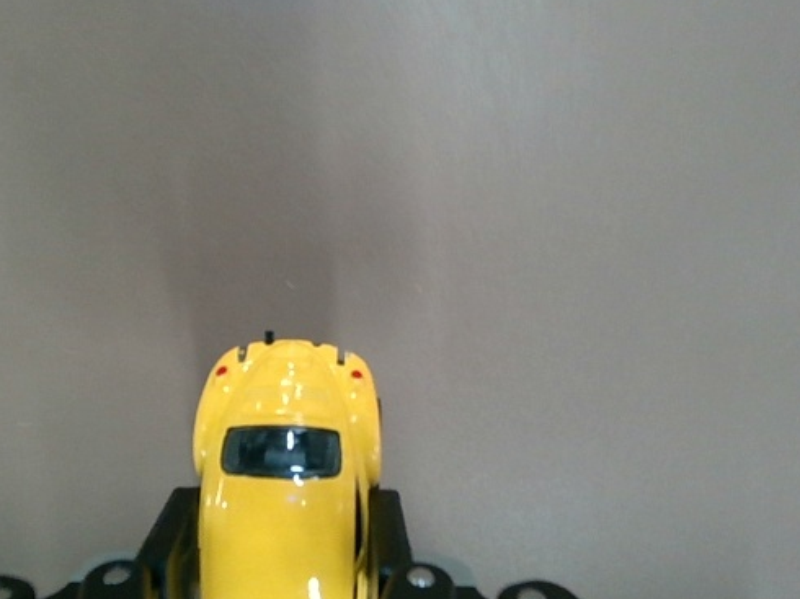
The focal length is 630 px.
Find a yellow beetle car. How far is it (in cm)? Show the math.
Position in the image: (288, 417)
Edges: (200, 509), (368, 509)
Apparent size = 368 - 200 = 168 px
Real size ~ 3.8 cm
Depth = focal length * real size / apparent size = 630 * 3.8 / 168 = 14.2 cm
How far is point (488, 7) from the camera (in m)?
0.207
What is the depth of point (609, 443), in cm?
21.6
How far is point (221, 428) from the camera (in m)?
0.146
